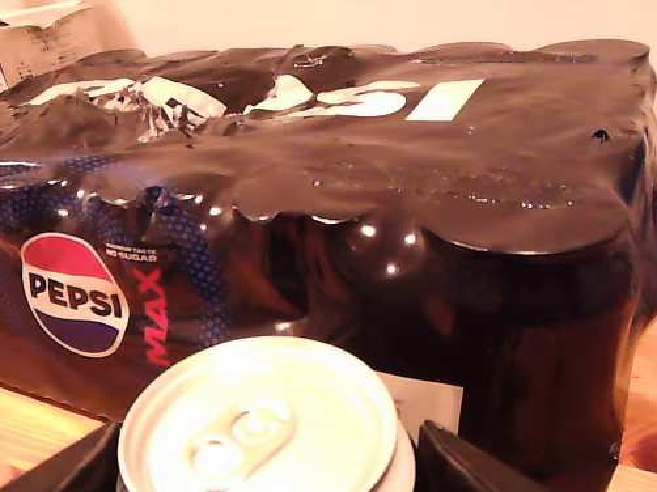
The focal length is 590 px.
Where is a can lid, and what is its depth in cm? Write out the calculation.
Position in the image: (261, 437)
Opposite edges: (121, 437), (396, 443)
Apparent size = √((396 − 121)² + (443 − 437)²) = 275 px
True size ≈ 5.3 cm
Distance from the camera = focal length × true size ÷ apparent size = 590 × 5.3 ÷ 275 = 11.4 cm
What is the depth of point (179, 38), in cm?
48.4
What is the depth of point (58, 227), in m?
0.237
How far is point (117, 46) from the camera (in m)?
0.515
